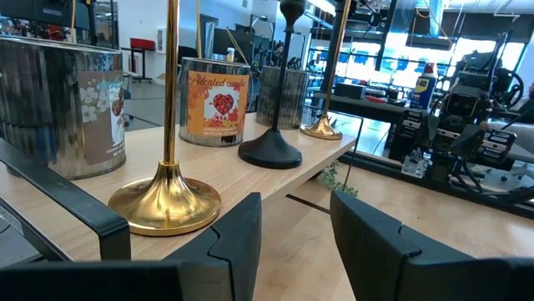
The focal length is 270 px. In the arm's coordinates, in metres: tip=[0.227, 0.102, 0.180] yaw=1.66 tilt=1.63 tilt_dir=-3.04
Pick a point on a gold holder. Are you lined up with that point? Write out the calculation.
Gold holder: pixel (168, 205)
Going straight down, the gripper lands at: (276, 297)
Gap right in the picture ≈ -0.062 m
Gap up in the picture ≈ 0.034 m
Picture right, in the arm's axes = (cos(yaw), sin(yaw)) = (cos(1.66), sin(1.66)) = (-0.089, 0.996)
Picture up, in the arm's axes = (-sin(yaw), cos(yaw)) = (-0.996, -0.089)
Move = gap right · picture right + gap up · picture up = -0.062 · (-0.089, 0.996) + 0.034 · (-0.996, -0.089) = (-0.028, -0.065) m
Target = tip + move = (0.227, 0.102) + (-0.028, -0.065) = (0.199, 0.037) m
Length of the move = √((-0.028)² + (-0.065)²) = 0.071 m
Lined up (within 0.02 m)? 0.071 ≥ 0.02, so no
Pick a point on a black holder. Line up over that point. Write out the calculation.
Black holder: pixel (265, 151)
Going straight down, the gripper lands at: (276, 297)
Gap right in the picture ≈ -0.011 m
Gap up in the picture ≈ 0.156 m
Picture right, in the arm's axes = (cos(yaw), sin(yaw)) = (cos(1.66), sin(1.66)) = (-0.089, 0.996)
Picture up, in the arm's axes = (-sin(yaw), cos(yaw)) = (-0.996, -0.089)
Move = gap right · picture right + gap up · picture up = -0.011 · (-0.089, 0.996) + 0.156 · (-0.996, -0.089) = (-0.154, -0.025) m
Target = tip + move = (0.227, 0.102) + (-0.154, -0.025) = (0.073, 0.077) m
Length of the move = √((-0.154)² + (-0.025)²) = 0.156 m
Already lined up (within 0.02 m)? 0.156 ≥ 0.02, so no
